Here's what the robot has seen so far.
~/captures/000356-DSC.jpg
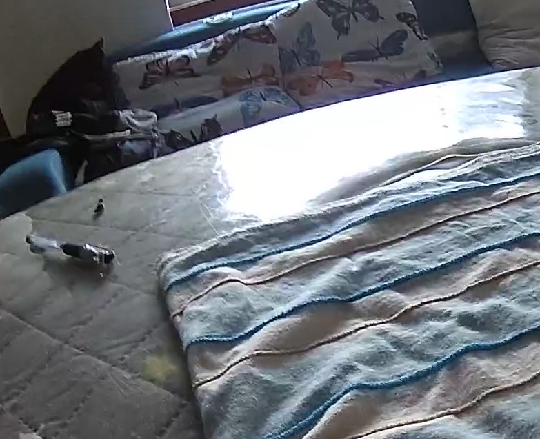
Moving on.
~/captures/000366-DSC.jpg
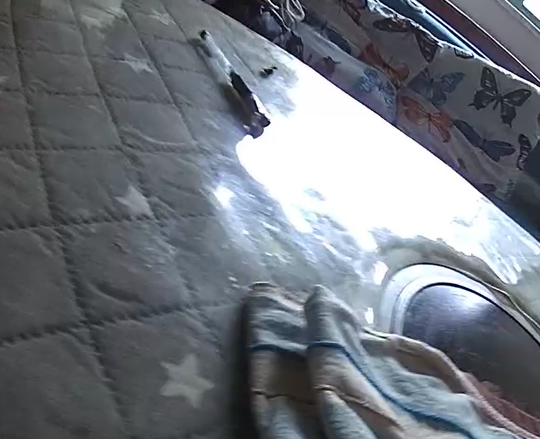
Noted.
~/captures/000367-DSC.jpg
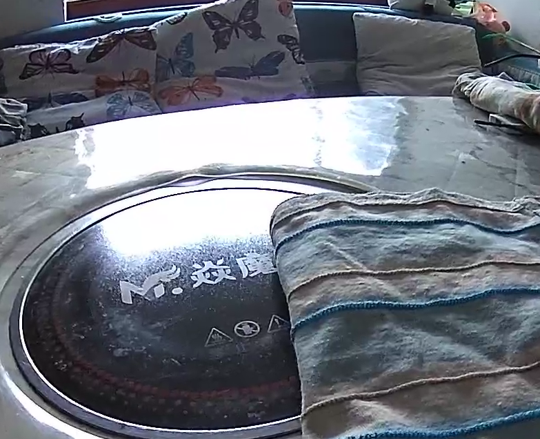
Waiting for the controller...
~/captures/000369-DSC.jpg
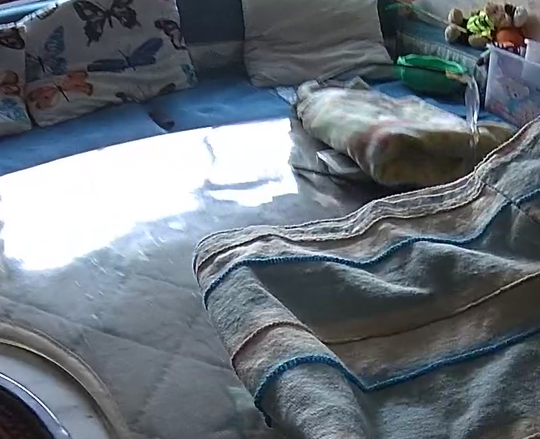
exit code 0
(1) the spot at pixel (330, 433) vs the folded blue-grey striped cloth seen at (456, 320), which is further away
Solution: The folded blue-grey striped cloth seen at (456, 320).
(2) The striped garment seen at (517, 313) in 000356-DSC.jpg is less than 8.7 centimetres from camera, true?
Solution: Nope.
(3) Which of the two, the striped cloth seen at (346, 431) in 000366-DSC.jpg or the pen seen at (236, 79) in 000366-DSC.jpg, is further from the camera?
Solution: The pen.
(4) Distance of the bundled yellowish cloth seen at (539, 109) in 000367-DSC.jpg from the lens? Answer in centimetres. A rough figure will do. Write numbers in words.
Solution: Fifty-one centimetres.
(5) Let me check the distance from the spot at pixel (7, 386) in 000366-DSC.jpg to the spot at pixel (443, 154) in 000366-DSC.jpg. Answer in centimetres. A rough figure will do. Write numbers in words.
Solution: One hundred seventy-nine centimetres.
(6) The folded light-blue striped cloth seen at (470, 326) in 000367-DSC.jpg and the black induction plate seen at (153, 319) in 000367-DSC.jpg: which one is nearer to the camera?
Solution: The folded light-blue striped cloth.
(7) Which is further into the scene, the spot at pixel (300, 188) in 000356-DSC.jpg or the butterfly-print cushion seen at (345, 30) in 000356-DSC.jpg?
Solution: The butterfly-print cushion seen at (345, 30) in 000356-DSC.jpg.
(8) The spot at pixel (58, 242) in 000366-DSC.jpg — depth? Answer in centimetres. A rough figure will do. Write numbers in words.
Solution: Twenty-one centimetres.
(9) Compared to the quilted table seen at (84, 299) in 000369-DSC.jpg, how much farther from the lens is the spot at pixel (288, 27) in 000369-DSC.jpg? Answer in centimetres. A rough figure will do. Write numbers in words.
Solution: One hundred sixty-one centimetres.
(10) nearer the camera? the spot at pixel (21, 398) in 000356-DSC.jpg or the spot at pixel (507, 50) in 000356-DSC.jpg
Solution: The spot at pixel (21, 398) in 000356-DSC.jpg.
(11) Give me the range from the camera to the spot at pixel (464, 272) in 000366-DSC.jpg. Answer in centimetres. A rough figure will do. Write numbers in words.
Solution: Forty centimetres.
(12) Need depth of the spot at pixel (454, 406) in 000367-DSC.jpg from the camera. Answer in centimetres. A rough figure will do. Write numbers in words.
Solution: Sixteen centimetres.
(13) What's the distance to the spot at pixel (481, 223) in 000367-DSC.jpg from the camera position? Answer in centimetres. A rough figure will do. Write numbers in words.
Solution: Twenty-seven centimetres.
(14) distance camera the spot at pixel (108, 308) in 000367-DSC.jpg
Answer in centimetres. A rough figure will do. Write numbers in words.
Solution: Twenty-six centimetres.
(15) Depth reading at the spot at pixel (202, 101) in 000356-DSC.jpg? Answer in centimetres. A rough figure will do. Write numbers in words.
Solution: One hundred seventy-six centimetres.
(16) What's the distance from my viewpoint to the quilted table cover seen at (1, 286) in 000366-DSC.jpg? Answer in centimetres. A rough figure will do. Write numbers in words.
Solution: Eighteen centimetres.
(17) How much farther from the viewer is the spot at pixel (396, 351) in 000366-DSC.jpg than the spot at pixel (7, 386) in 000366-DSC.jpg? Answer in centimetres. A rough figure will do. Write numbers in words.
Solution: Nine centimetres.
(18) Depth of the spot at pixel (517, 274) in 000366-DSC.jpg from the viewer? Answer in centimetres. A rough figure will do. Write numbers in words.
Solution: Forty-seven centimetres.
